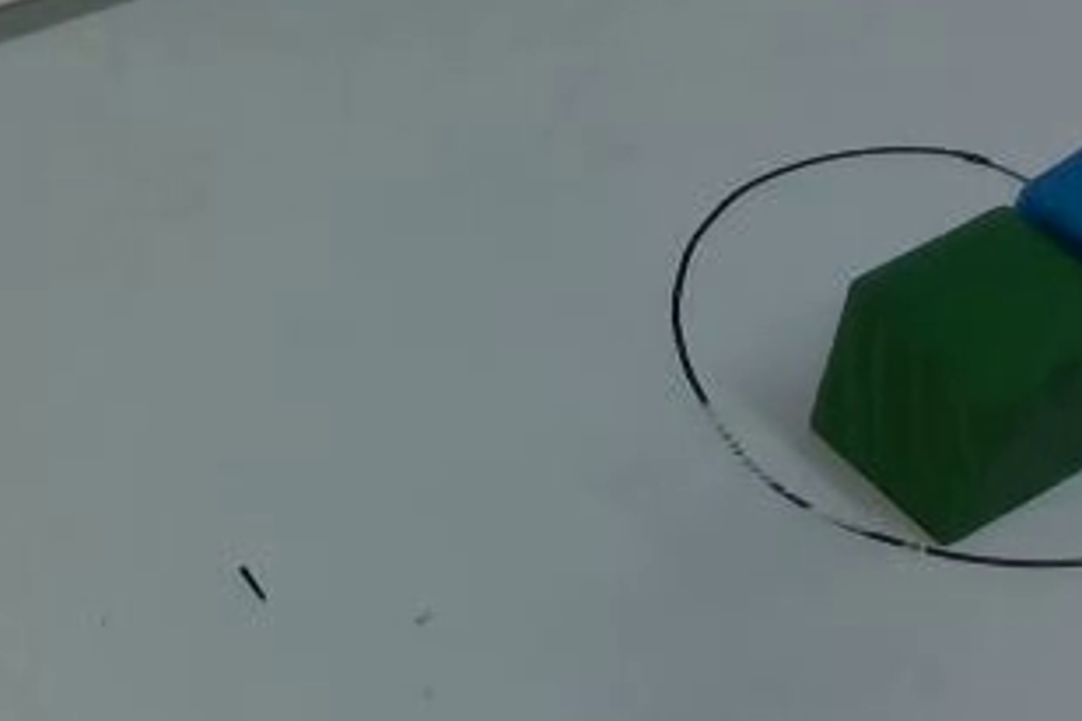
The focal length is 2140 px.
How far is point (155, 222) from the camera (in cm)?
58.8
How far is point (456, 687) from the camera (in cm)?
48.4
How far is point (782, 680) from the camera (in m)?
0.486
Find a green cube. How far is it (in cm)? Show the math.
Location: (985, 358)
Edges: (874, 480), (1073, 259)
Span in pixels = √((1073 - 874)² + (480 - 259)²) = 297 px
Real span ≈ 6.7 cm
Depth = focal length · real span / span in pixels = 2140 · 6.7 / 297 = 48.3 cm
